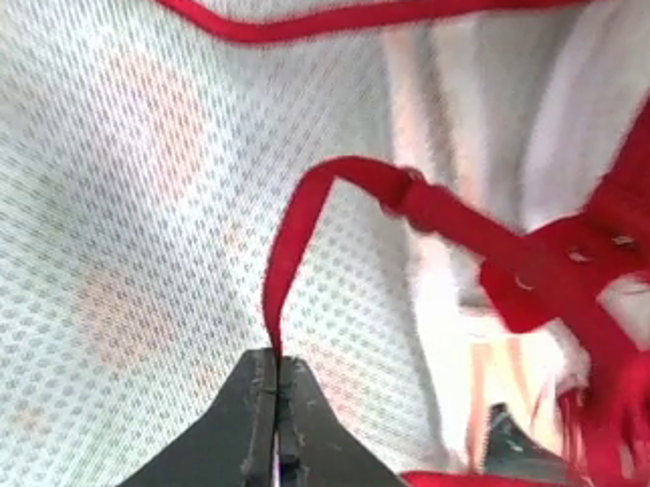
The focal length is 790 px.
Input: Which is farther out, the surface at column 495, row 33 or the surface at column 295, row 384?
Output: surface at column 495, row 33
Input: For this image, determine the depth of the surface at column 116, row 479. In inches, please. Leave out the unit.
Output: 6.7
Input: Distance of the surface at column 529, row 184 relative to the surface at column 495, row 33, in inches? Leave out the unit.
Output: 1.4
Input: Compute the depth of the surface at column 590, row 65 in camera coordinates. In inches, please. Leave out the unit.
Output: 7.5
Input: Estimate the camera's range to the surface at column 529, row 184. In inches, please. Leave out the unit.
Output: 7.6
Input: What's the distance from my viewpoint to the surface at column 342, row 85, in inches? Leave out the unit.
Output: 6.8
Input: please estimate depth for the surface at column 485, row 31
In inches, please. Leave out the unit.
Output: 7.2
